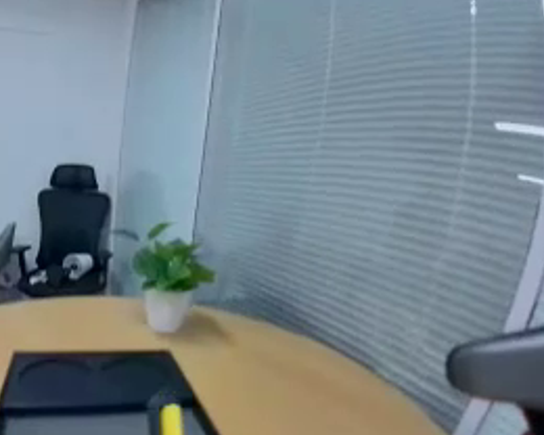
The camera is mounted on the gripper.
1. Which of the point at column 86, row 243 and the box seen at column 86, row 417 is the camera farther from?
The point at column 86, row 243.
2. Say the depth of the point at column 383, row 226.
Approx. 75.4 centimeters.
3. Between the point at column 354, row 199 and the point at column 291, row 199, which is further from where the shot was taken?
The point at column 291, row 199.
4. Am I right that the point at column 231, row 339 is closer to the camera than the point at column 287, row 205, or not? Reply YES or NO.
YES.
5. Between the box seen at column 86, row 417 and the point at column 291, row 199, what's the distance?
Approx. 81.2 centimeters.
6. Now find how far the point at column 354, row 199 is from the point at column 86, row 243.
Approx. 186.9 centimeters.
